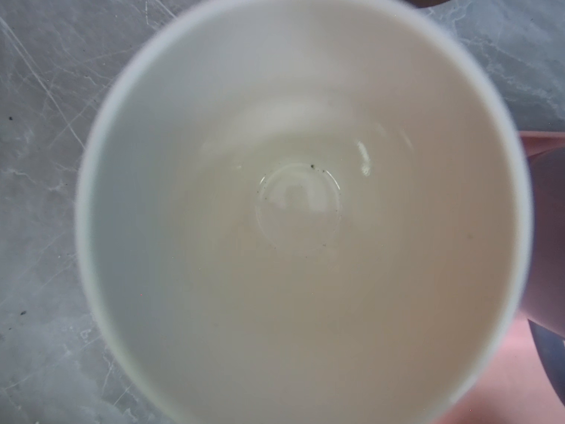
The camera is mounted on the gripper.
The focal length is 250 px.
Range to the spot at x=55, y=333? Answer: 7.2 in
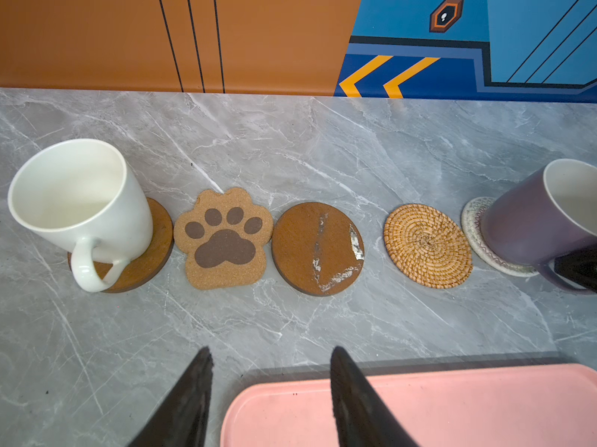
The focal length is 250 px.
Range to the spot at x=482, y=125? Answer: 18.4 in
